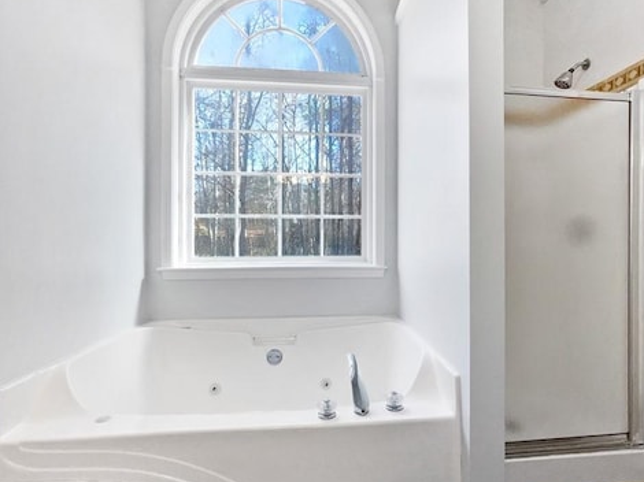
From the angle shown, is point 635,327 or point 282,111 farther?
point 282,111

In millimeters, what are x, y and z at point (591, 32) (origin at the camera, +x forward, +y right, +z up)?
(2000, 1442, 1119)

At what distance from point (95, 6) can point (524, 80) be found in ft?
7.69

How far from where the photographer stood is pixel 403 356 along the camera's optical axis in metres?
1.88

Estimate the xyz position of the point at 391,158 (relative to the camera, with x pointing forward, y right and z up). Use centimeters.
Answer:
(231, 41, 48)

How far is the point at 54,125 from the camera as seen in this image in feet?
4.97

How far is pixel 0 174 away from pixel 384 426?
1.38 m

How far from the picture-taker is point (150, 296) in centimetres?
228

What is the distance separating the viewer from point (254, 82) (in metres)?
2.43

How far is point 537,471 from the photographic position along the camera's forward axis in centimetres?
155

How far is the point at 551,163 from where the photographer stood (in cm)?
160

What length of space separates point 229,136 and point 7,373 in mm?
1577

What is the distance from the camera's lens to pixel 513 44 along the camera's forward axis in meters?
2.46

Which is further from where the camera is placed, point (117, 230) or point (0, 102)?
point (117, 230)

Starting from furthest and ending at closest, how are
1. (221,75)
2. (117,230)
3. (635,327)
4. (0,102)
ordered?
(221,75) > (117,230) > (635,327) > (0,102)

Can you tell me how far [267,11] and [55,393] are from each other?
224 cm

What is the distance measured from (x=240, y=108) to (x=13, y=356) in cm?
166

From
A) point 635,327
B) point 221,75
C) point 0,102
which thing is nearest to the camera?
point 0,102

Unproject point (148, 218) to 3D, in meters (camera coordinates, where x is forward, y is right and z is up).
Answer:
(2.28, -0.92, 0.12)

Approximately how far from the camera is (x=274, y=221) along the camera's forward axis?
2469 mm

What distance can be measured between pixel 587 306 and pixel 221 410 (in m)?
1.79

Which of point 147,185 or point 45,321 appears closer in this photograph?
point 45,321

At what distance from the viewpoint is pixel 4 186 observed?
1.30m
